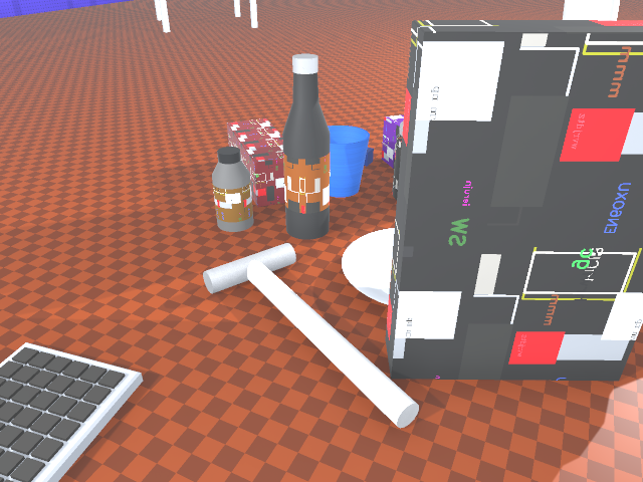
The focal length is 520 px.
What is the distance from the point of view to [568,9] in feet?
2.725

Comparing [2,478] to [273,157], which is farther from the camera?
[273,157]

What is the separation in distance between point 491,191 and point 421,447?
0.209 m

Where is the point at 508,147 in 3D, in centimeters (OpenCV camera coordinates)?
(13.1, -6.6, 36.0)

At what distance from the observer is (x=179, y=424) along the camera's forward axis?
432 mm

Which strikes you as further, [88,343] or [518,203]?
[88,343]

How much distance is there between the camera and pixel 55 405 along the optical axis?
428 mm

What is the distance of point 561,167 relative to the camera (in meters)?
0.367

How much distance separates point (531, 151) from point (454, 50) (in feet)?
0.302

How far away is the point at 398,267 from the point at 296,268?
225 mm

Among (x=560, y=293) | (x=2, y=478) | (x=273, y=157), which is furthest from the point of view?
(x=273, y=157)

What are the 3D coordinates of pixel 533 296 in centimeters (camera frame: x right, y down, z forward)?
(17.5, 4.6, 42.6)

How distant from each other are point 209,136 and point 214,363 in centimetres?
66.2

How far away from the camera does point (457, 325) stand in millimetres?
442

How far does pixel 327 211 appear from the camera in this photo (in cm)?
69.0

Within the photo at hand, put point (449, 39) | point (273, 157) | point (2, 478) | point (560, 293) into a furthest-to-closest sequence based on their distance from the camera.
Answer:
1. point (273, 157)
2. point (560, 293)
3. point (2, 478)
4. point (449, 39)

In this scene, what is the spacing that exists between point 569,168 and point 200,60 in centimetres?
153.5

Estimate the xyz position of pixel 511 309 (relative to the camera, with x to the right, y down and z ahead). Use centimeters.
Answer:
(16.0, 5.8, 43.3)

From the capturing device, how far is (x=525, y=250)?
0.403 metres

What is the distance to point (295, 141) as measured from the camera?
62.6 centimetres

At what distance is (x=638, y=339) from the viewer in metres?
0.522

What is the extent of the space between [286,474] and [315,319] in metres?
0.156
